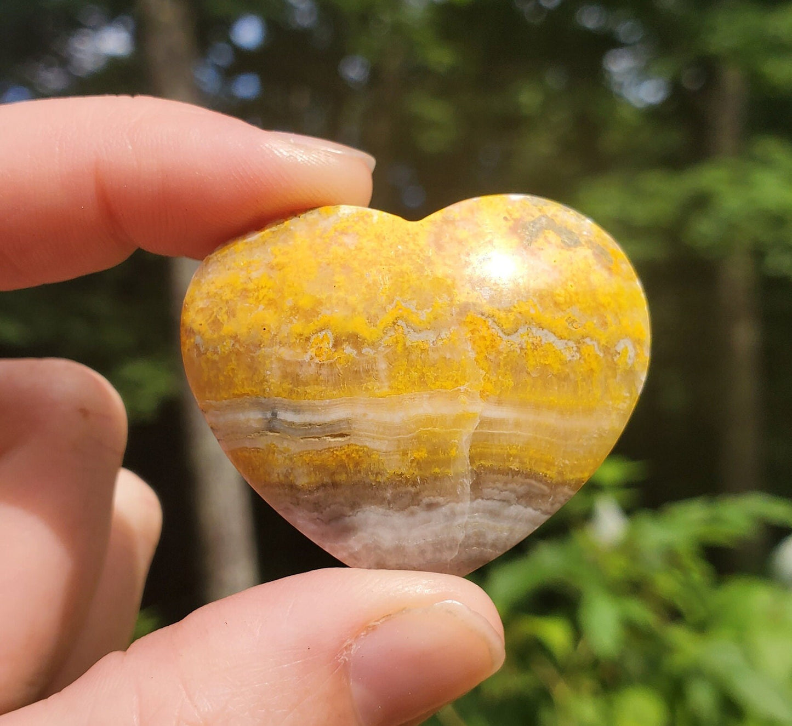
What distance is the yellow jasper stone located at (419,372) from the camera at?
A. 6.1 cm B. 9.1 cm

B

Report the depth value at the spot at (228,134).
A. 10.6 cm B. 6.2 cm

A

From this vantage point, how far off is the spot at (275,329)?
A. 9.1 cm B. 5.7 cm

A

